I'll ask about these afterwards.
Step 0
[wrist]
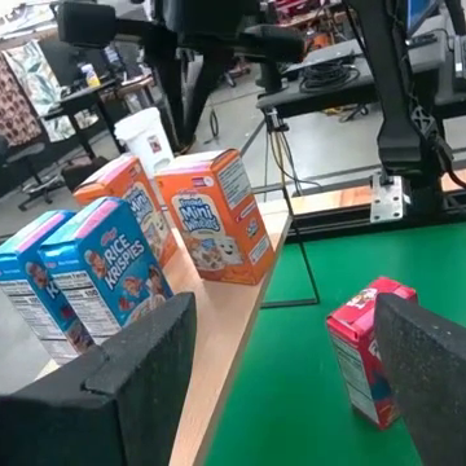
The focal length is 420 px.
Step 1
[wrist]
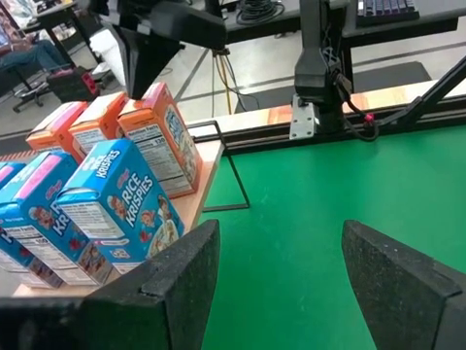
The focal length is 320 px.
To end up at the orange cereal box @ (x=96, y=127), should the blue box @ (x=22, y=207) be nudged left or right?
right
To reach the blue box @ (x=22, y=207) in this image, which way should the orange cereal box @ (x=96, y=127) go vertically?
down
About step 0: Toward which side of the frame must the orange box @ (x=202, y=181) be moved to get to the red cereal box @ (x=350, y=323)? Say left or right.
right
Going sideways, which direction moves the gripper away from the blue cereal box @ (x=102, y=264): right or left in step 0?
right
